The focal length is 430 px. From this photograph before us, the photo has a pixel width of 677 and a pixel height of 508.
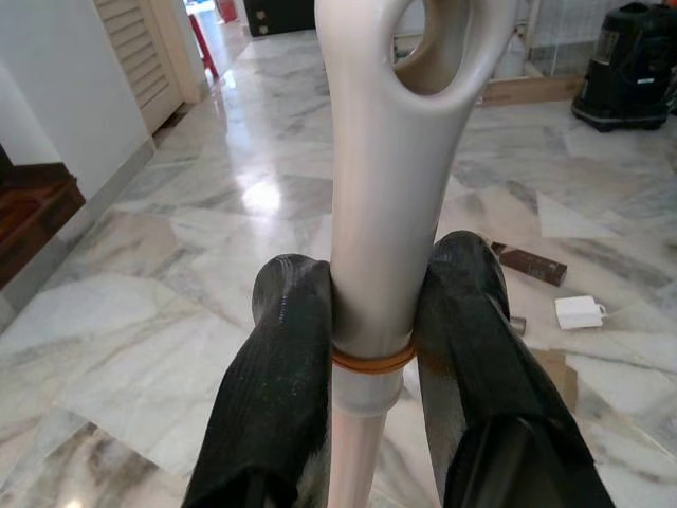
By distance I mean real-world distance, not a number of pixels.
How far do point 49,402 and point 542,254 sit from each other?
132.0cm

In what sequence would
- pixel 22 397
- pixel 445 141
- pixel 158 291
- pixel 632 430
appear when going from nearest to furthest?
pixel 445 141, pixel 632 430, pixel 22 397, pixel 158 291

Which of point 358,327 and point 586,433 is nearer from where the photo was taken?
point 358,327

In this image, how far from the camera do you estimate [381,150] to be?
0.222ft

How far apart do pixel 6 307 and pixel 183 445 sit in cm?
79.0

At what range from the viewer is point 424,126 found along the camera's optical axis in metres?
0.07

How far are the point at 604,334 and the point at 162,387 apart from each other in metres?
1.03

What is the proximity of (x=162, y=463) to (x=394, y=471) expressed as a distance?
1.522 ft

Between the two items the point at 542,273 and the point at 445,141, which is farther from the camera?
the point at 542,273

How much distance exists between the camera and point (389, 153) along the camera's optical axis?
0.222 ft

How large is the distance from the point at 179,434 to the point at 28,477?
0.31 metres

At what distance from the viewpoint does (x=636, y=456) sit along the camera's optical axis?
78.0 centimetres

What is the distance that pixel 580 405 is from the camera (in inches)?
33.69

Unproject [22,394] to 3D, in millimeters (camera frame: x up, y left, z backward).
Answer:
(-347, 784, -1043)

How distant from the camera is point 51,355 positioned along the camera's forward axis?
3.716 feet

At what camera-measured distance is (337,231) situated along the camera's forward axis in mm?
83

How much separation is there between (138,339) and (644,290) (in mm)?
1300

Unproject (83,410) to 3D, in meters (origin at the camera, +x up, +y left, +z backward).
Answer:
(-0.364, 0.602, -0.984)

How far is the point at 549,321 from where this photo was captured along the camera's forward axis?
3.353 ft

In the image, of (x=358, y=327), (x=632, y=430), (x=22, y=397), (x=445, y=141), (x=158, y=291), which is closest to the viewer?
(x=445, y=141)

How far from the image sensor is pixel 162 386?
3.293 ft

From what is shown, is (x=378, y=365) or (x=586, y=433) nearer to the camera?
(x=378, y=365)

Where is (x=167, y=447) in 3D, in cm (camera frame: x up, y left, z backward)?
(-40.4, 36.6, -88.6)
